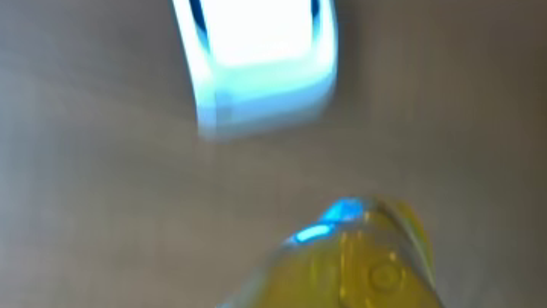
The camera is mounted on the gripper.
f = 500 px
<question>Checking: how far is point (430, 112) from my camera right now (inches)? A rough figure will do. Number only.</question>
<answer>15</answer>
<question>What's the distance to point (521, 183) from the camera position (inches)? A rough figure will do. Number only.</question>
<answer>15</answer>
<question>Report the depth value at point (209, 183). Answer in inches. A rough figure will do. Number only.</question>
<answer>13</answer>
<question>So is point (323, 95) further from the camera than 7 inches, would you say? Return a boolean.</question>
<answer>true</answer>
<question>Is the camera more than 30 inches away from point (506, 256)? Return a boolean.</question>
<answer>false</answer>
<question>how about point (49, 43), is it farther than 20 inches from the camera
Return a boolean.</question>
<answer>false</answer>
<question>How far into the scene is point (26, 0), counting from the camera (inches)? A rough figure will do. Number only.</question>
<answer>13</answer>
